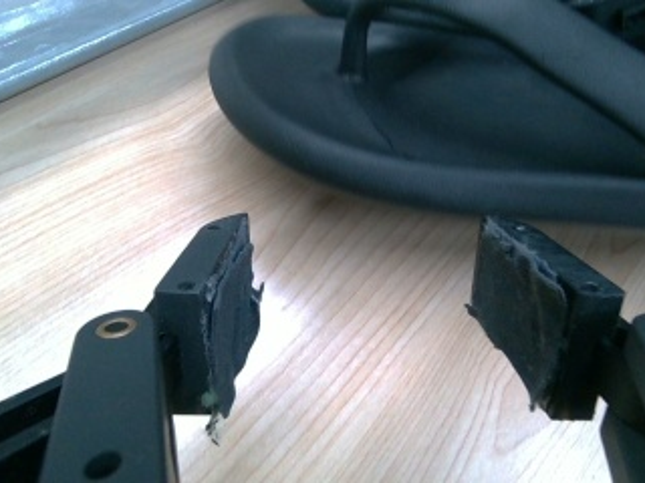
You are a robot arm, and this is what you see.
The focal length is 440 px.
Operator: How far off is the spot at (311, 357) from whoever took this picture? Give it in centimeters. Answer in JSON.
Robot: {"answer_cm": 16.3}
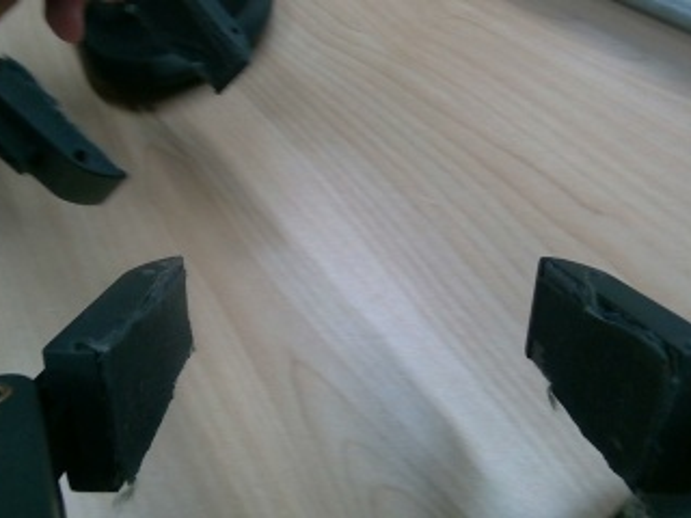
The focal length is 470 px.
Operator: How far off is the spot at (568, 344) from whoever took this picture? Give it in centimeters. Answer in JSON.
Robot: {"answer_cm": 8.6}
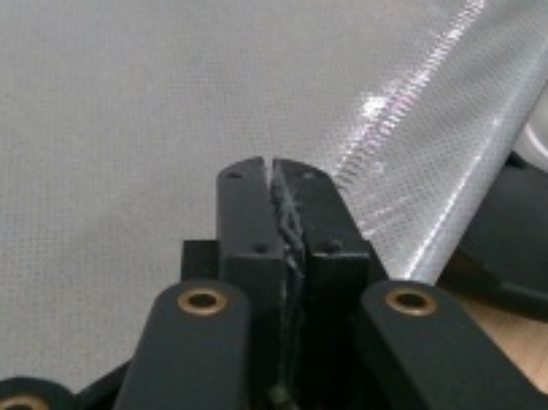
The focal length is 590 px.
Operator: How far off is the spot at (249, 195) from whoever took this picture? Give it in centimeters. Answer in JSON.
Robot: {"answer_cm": 9.6}
